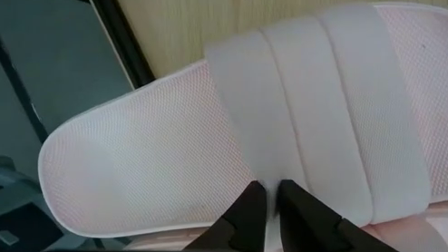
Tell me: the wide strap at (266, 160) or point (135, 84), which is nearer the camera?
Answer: The wide strap at (266, 160) is in front.
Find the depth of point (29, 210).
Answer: I'd say 99cm.
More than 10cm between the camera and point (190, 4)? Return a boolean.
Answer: true
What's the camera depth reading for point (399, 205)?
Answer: Roughly 11cm from the viewpoint.
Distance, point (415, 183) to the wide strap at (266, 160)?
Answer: ~6cm
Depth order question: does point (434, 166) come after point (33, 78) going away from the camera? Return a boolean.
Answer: false
